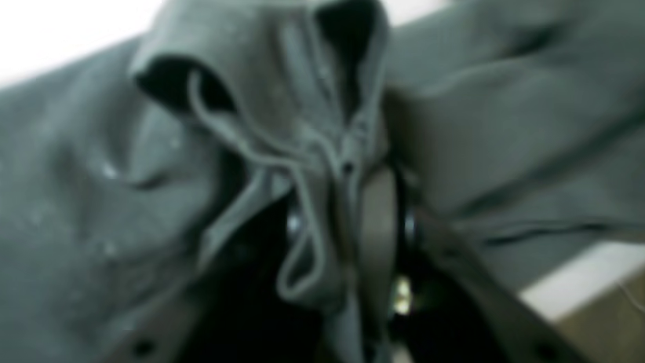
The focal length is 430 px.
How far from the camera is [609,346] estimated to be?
1.070 metres

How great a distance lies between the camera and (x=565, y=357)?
0.192 ft

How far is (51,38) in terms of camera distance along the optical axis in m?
0.161

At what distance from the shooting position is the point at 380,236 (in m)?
0.094

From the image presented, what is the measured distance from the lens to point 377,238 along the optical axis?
0.310 ft
